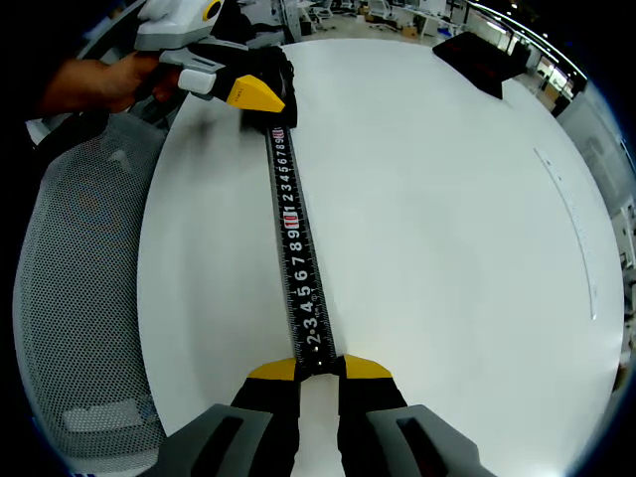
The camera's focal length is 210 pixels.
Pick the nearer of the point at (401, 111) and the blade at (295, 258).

the blade at (295, 258)

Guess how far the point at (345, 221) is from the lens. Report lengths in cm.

15.2 cm

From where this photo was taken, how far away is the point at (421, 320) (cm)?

12.6 cm

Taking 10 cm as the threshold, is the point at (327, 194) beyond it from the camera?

yes

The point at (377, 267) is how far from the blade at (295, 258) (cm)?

5.6 cm

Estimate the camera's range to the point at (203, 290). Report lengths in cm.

14.5 cm

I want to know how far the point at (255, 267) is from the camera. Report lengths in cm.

14.7 cm

